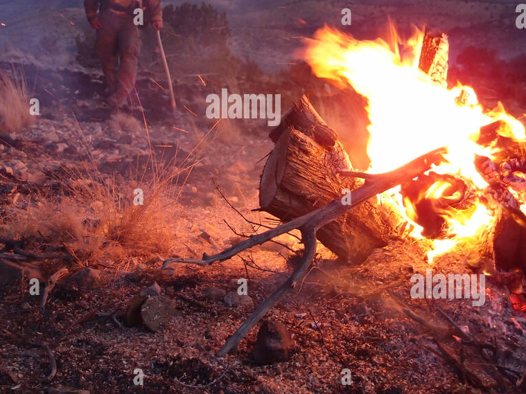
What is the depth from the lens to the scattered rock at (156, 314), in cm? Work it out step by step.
Edge pixels: (140, 314), (177, 314)
Actual span across the line of sight ≈ 21.5 cm
Span in pixels = 177 - 140 = 37 px
Focal length ≈ 550 px
Distance = focal length · actual span / span in pixels = 550 · 21.5 / 37 = 319.6 cm
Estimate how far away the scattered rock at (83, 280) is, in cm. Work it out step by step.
Edge pixels: (59, 280), (102, 280)
Actual span across the line of sight ≈ 28.2 cm
Span in pixels = 102 - 59 = 43 px
Distance = focal length · actual span / span in pixels = 550 · 28.2 / 43 = 360.7 cm
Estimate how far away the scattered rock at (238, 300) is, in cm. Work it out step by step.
Edge pixels: (223, 299), (252, 299)
Actual span across the line of sight ≈ 18.6 cm
Span in pixels = 252 - 223 = 29 px
Distance = focal length · actual span / span in pixels = 550 · 18.6 / 29 = 352.8 cm
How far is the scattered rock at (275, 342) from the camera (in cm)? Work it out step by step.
Edge pixels: (270, 319), (270, 364)
Actual span across the line of sight ≈ 23.7 cm
Span in pixels = 364 - 319 = 45 px
Distance = focal length · actual span / span in pixels = 550 · 23.7 / 45 = 289.7 cm
